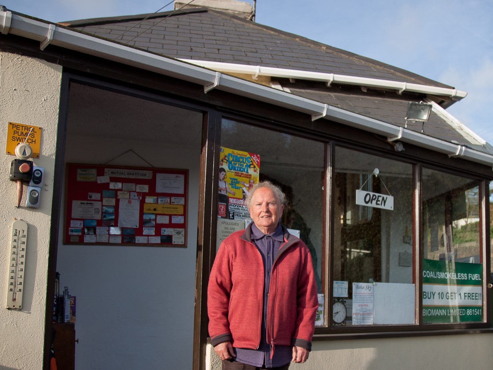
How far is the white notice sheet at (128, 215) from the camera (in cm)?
533.2
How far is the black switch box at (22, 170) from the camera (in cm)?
306.4
